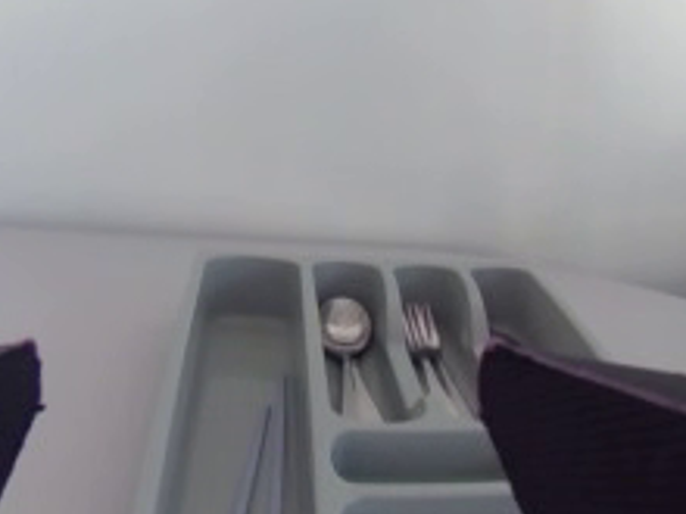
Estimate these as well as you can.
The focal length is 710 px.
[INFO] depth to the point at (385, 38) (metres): 0.77
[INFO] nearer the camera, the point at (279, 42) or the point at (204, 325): point at (204, 325)
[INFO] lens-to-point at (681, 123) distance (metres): 0.85
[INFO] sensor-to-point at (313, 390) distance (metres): 0.40
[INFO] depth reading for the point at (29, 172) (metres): 0.76
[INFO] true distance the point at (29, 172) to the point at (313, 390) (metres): 0.53
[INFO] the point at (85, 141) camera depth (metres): 0.76
